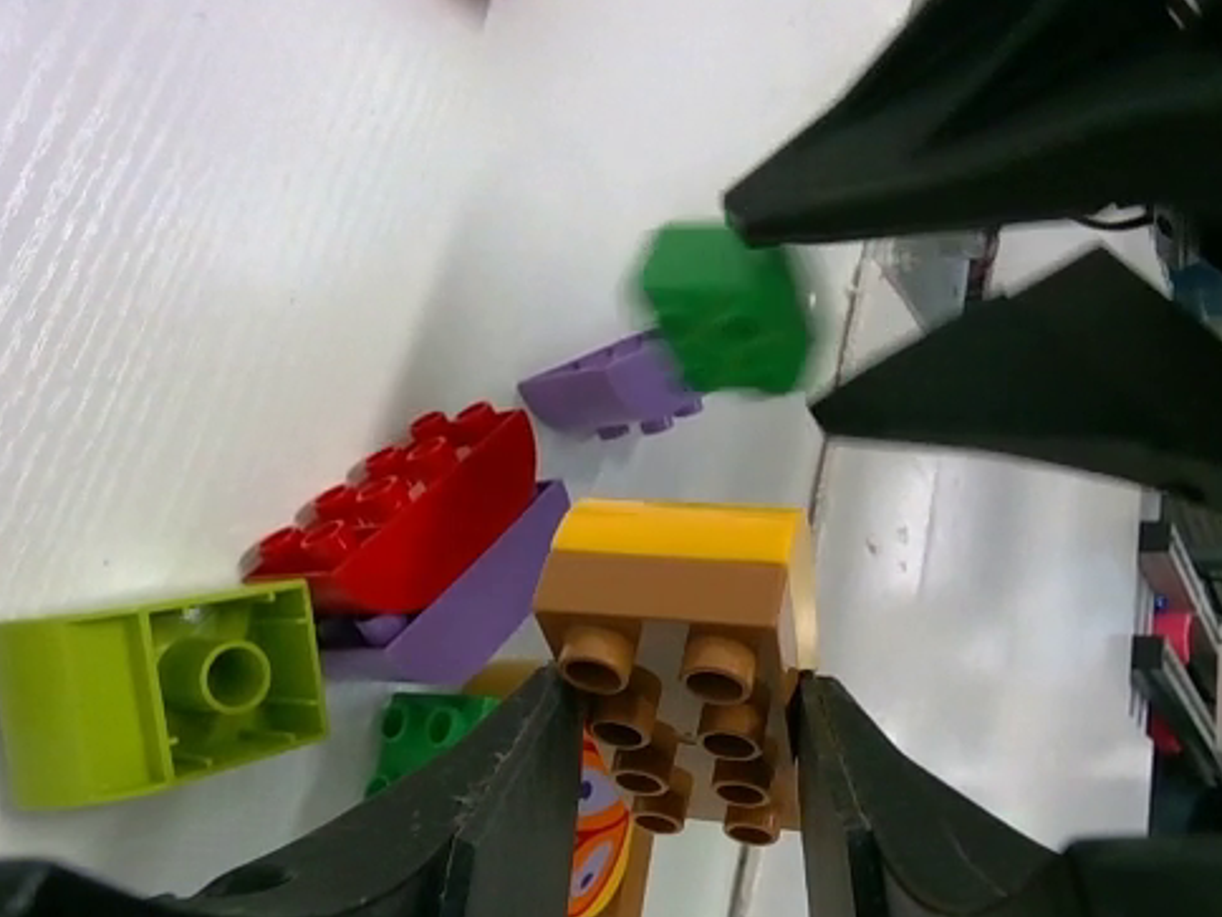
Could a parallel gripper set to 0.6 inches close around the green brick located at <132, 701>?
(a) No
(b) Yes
a
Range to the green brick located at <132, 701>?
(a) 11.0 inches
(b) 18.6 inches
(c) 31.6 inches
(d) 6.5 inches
d
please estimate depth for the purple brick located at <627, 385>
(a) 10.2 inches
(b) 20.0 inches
a
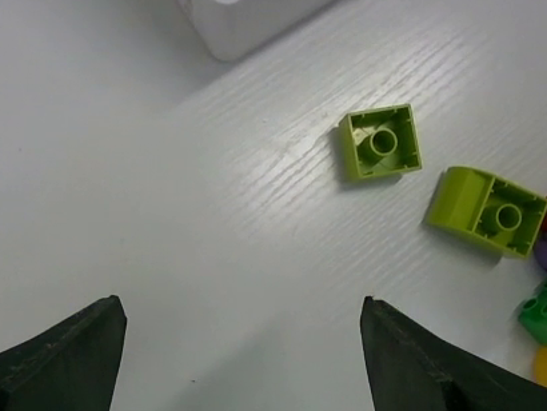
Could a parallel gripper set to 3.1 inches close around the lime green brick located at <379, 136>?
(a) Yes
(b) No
a
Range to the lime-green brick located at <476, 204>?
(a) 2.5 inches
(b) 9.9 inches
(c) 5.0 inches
b
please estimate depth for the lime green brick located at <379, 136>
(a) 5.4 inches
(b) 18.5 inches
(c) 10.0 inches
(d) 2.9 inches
c
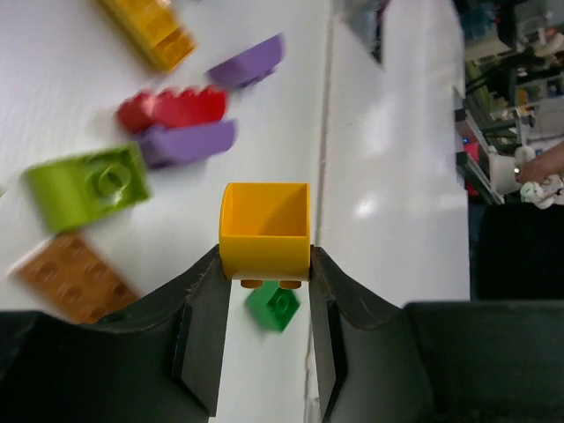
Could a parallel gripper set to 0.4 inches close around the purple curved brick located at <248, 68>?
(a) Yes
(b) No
b
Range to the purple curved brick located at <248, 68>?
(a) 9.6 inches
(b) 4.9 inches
a
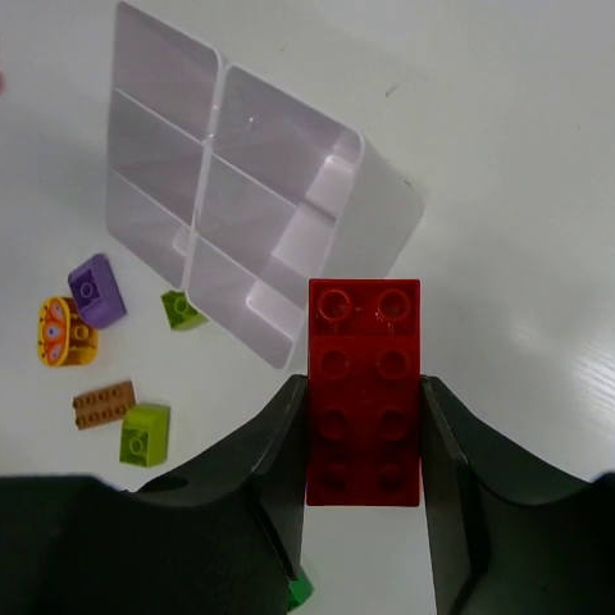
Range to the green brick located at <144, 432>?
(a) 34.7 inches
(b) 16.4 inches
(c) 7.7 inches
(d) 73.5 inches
b
